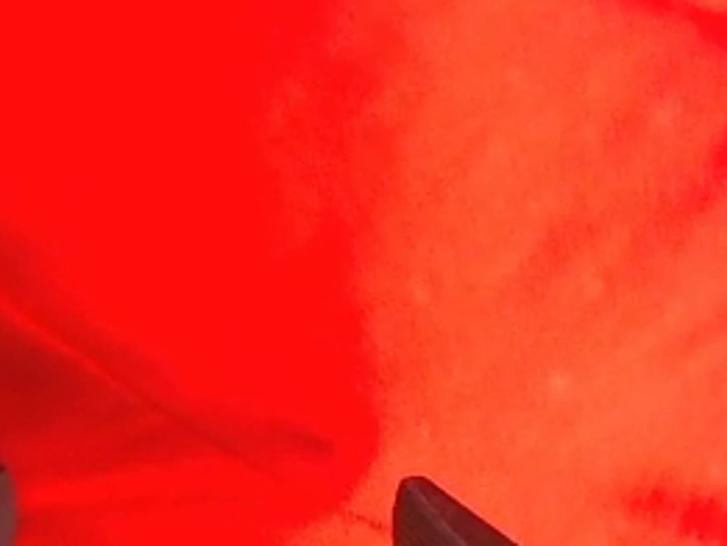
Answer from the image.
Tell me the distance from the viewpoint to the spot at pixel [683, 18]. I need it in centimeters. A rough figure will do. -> 16 centimeters.
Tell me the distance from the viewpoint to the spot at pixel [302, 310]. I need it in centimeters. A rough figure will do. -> 15 centimeters.
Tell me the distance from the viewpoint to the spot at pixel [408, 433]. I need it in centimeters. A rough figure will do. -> 17 centimeters.
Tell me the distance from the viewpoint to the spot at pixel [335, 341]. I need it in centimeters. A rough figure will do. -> 15 centimeters.
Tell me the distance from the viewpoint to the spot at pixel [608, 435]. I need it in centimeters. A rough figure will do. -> 19 centimeters.
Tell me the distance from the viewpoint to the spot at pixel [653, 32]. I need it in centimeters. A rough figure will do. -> 16 centimeters.
